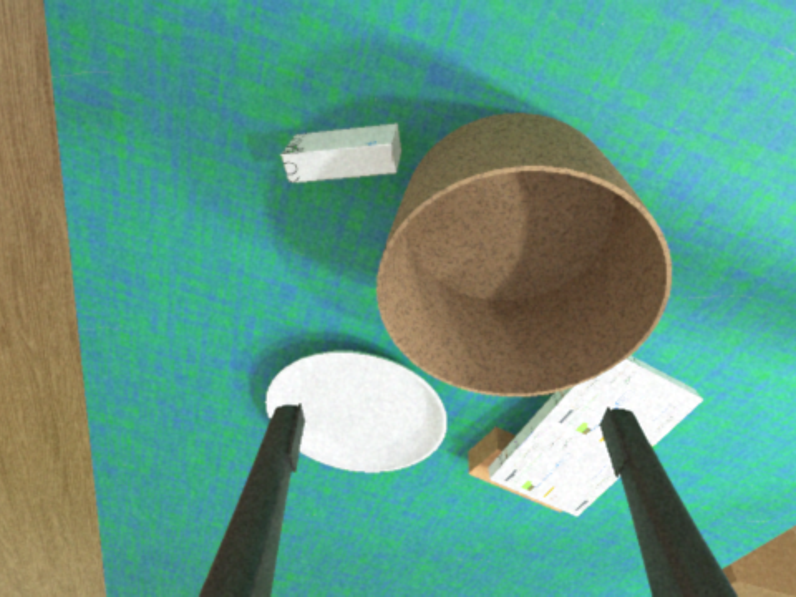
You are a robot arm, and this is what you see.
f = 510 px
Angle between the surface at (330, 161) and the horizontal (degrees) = 0
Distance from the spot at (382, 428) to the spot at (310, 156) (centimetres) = 28
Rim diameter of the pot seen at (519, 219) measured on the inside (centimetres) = 15
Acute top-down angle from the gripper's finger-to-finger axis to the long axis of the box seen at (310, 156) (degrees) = 8
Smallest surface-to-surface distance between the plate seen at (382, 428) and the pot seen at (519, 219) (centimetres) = 7
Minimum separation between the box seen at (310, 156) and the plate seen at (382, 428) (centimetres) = 15
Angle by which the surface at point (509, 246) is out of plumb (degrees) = 90
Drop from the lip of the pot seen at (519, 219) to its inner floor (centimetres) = 9
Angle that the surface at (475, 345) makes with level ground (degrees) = 86
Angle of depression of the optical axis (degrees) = 52
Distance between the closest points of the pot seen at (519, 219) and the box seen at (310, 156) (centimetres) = 1
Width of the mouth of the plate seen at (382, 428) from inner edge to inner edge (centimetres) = 15
